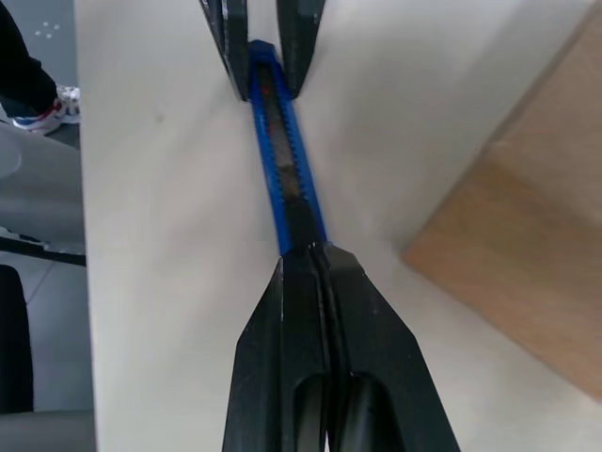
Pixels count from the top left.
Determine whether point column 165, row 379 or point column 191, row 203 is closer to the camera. point column 165, row 379
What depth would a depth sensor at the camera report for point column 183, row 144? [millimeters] 138
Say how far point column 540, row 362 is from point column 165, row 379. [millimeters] 106
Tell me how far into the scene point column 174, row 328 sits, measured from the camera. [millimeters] 112
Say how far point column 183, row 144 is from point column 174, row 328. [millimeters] 66
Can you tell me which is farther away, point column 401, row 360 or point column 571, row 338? point column 571, row 338
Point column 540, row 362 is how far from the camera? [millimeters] 103
